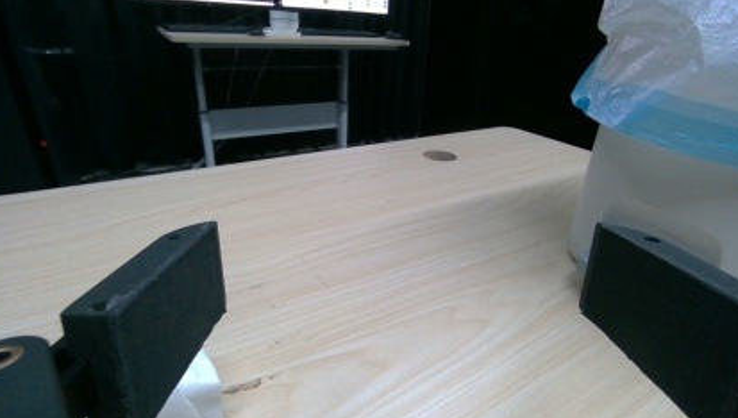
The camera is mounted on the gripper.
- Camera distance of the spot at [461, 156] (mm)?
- 575 mm.
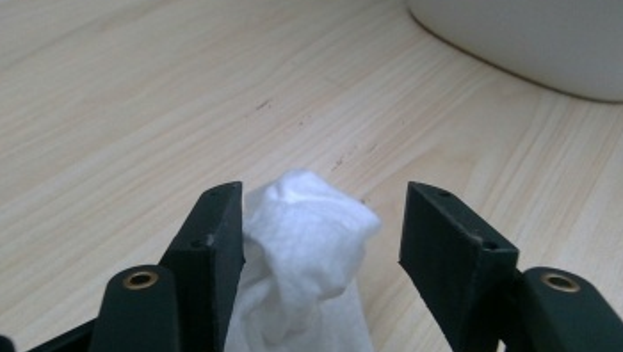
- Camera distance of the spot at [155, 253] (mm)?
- 151 mm.
